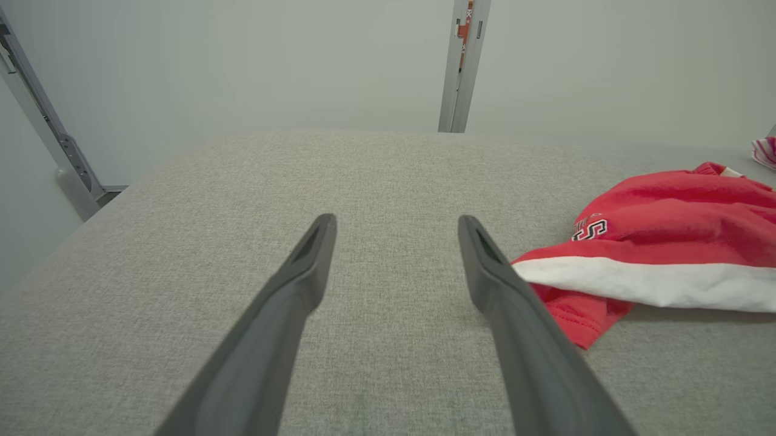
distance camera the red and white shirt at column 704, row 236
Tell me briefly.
19.6 cm, roughly.
